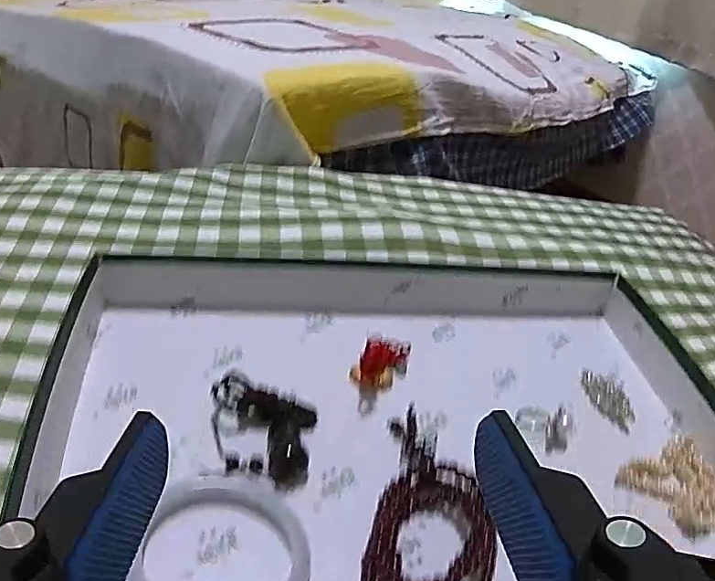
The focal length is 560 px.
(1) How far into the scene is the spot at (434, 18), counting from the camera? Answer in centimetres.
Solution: 123.9 centimeters
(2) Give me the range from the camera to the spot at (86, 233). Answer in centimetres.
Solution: 36.2 centimeters
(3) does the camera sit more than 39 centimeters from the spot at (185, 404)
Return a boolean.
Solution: false
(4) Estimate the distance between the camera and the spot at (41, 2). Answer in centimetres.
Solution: 100.1 centimeters
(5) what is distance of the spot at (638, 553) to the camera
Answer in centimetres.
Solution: 7.1 centimeters
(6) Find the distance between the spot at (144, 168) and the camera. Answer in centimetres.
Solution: 65.5 centimeters
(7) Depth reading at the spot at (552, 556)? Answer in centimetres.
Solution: 7.6 centimeters
